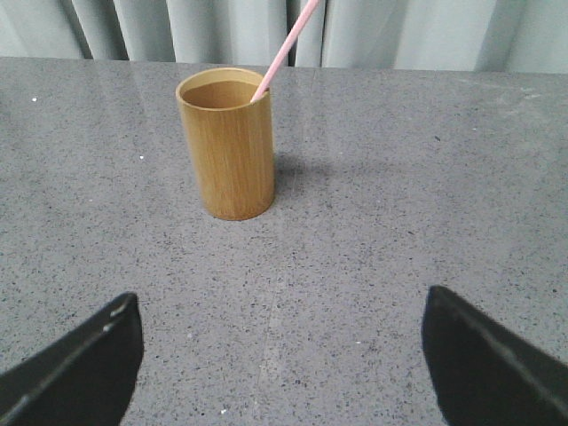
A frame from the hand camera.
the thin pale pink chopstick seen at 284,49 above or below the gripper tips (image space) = Above
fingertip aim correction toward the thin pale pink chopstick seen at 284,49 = Left: 0.2 centimeters and up: 6.3 centimeters
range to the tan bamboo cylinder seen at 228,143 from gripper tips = 27.5 centimeters
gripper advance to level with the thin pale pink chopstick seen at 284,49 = 27.4 centimeters
